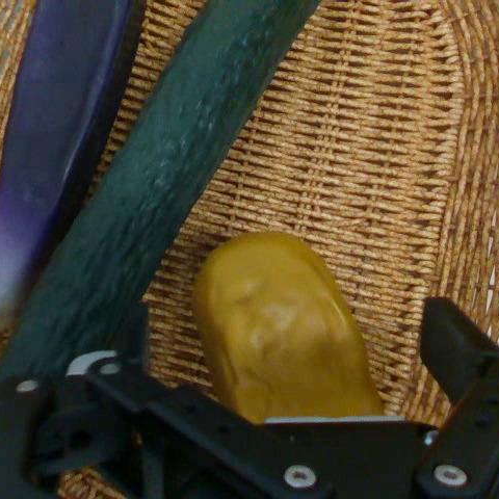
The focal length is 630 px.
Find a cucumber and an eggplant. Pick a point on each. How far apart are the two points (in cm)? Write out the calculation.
Cucumber: at (99, 272), depth ≈ 21.7 cm
Eggplant: at (78, 59), depth ≈ 26.1 cm
Difference across the image ≈ 8.8 cm
Depth difference = 26.1 - 21.7 = 4.4 cm
Straight-line distance = √(difference across the image² + depth difference²) = √(8.8² + 4.4²) = 9.8 cm
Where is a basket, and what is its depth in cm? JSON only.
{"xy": [373, 155], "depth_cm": 27.0}
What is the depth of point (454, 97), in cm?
26.8
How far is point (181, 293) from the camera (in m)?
0.27
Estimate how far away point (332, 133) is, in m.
0.27
